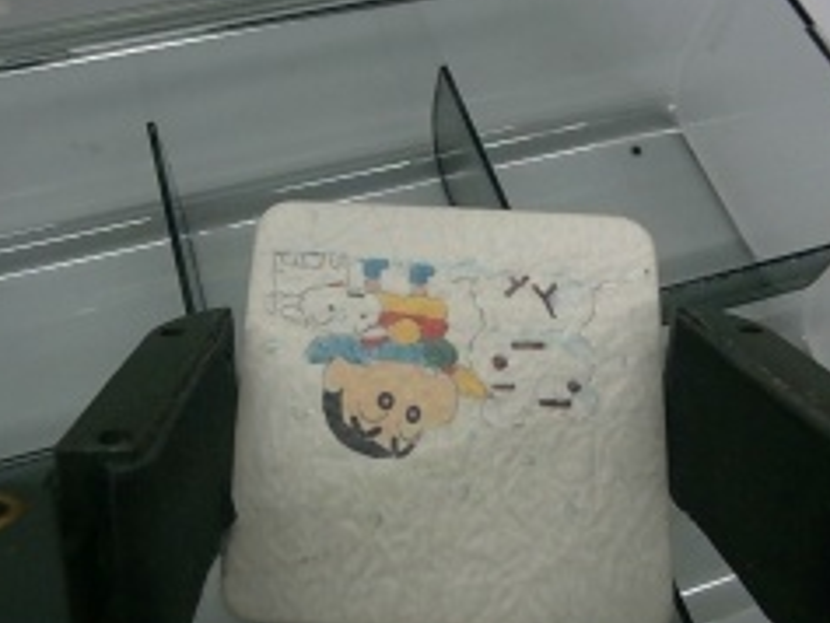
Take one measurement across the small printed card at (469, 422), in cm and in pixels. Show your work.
Physical size ≈ 5.0 cm
Edge pixels: (240, 411), (659, 432)
Apparent size = √((659 − 240)² + (432 − 411)²) = 420 px
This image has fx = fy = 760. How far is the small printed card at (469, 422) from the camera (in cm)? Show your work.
Depth = focal length × physical size ÷ apparent size = 760 × 5.0 ÷ 420 = 9.0 cm
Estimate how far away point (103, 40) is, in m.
0.131
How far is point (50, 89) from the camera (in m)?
0.134
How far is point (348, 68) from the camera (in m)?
0.153
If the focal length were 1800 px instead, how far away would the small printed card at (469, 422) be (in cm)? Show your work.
Depth = focal length × physical size ÷ apparent size = 1800 × 5.0 ÷ 420 = 21.4 cm
